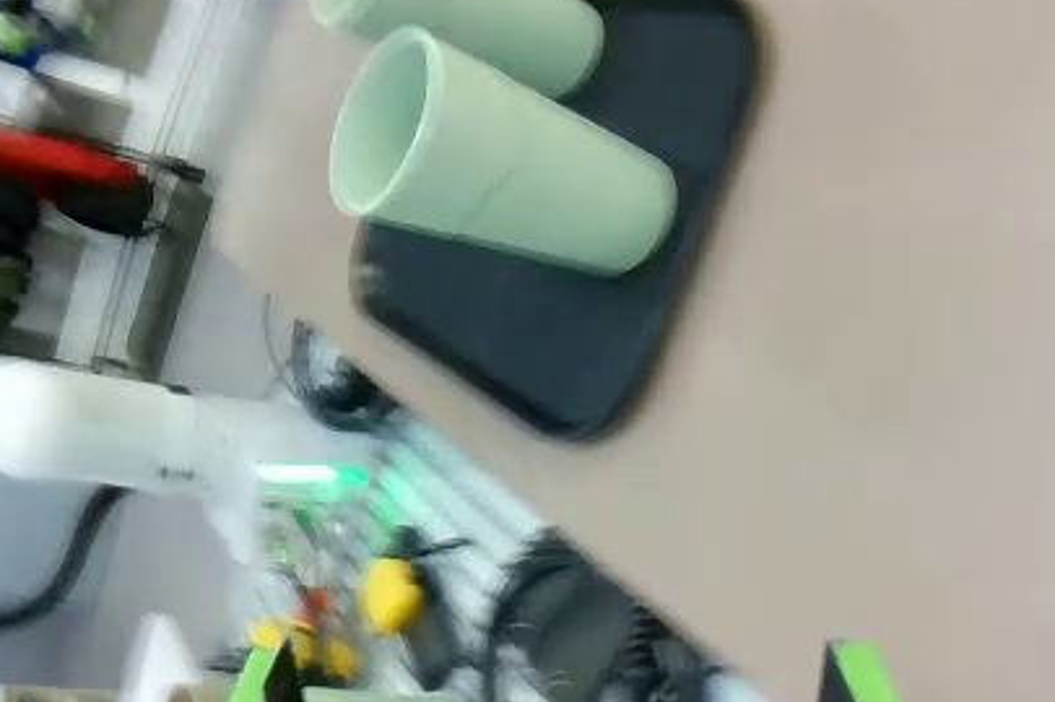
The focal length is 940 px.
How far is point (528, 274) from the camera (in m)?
0.567
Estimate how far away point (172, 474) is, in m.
0.884
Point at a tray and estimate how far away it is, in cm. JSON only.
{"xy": [562, 344], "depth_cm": 53.3}
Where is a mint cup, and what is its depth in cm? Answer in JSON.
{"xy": [450, 149], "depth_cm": 38.5}
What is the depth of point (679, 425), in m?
0.458
